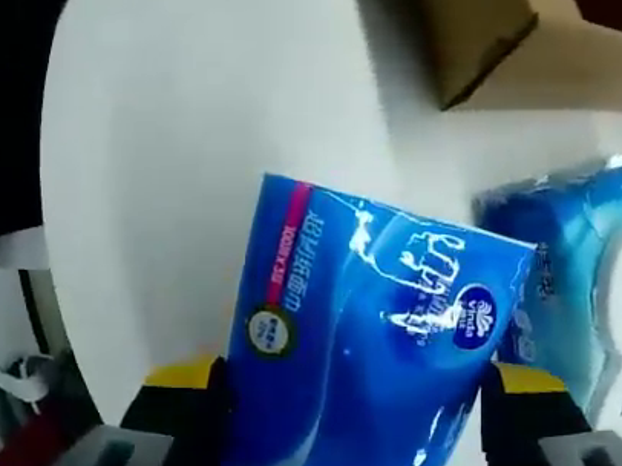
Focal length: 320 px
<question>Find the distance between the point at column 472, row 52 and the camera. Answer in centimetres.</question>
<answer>9.1 centimetres</answer>
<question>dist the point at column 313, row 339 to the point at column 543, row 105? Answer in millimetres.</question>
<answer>155 millimetres</answer>
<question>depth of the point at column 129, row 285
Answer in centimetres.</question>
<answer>15.7 centimetres</answer>
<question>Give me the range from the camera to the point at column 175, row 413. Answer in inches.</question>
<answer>2.8 inches</answer>
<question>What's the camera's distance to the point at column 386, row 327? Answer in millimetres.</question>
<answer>82 millimetres</answer>
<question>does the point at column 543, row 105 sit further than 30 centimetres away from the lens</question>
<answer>No</answer>
